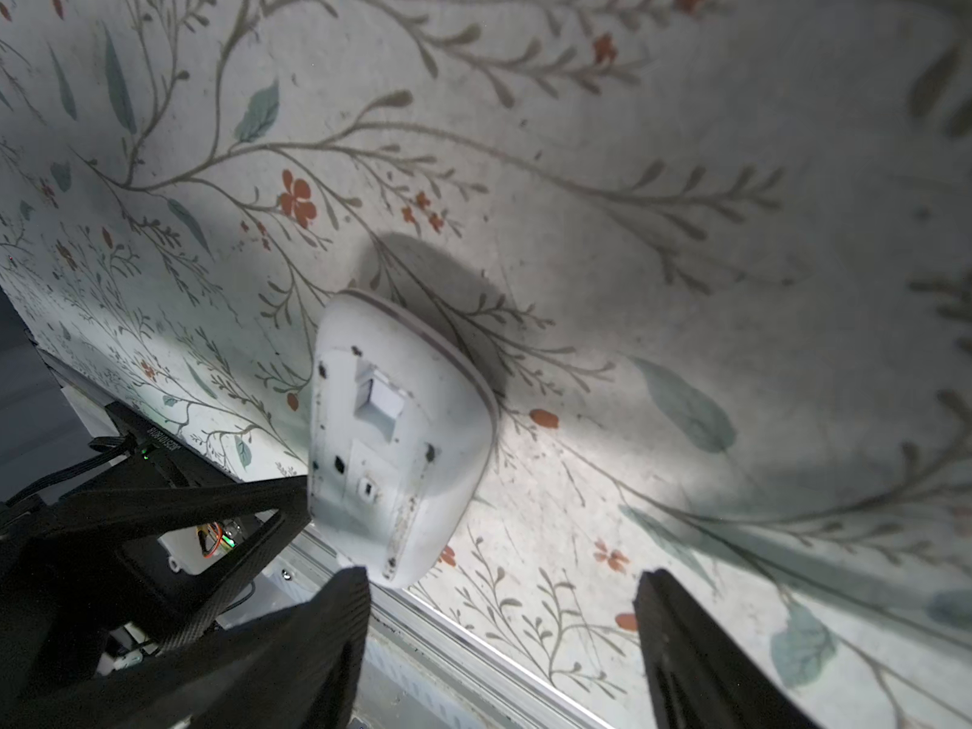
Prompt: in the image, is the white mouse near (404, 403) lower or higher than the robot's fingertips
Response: Higher

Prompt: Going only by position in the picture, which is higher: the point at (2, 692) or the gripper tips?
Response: The gripper tips

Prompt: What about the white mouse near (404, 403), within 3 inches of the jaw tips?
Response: Yes

